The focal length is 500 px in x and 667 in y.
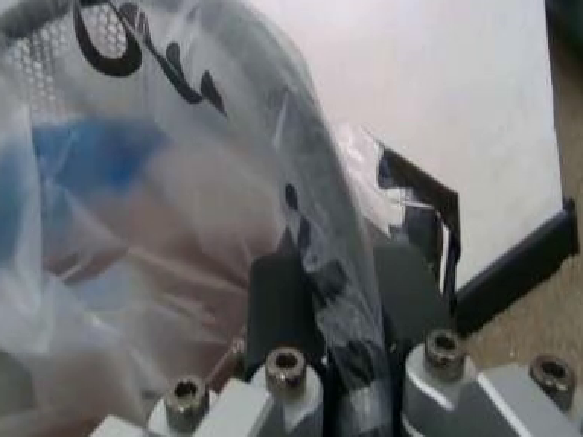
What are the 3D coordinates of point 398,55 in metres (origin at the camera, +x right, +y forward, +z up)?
(0.093, 0.441, 0.107)

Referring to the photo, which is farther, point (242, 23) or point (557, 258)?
point (557, 258)

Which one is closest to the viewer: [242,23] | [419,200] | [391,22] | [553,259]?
[242,23]

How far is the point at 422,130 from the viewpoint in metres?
0.473

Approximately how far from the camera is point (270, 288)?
0.109 meters

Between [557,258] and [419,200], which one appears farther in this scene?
[557,258]

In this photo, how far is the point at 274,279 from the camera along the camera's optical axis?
0.111 metres

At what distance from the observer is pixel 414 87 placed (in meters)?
0.456

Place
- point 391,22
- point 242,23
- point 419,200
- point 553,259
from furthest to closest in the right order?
1. point 553,259
2. point 391,22
3. point 419,200
4. point 242,23

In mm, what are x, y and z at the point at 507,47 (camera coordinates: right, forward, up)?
(204, 479, 121)

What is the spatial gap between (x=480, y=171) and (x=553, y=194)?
10.7 cm

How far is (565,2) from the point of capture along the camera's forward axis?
0.820 meters

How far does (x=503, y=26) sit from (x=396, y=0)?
117 millimetres

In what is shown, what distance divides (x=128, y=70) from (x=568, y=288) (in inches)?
21.90

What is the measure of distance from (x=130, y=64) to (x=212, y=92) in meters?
0.033

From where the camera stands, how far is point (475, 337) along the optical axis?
0.563 meters

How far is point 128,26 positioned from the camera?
0.130 meters

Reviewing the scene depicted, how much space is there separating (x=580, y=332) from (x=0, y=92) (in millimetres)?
548

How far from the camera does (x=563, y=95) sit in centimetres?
77.2

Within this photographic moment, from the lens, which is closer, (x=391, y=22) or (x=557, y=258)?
(x=391, y=22)

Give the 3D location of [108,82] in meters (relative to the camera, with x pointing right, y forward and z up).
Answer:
(-0.053, 0.142, 0.029)

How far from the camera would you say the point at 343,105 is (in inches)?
17.19

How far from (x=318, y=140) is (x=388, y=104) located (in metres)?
0.366
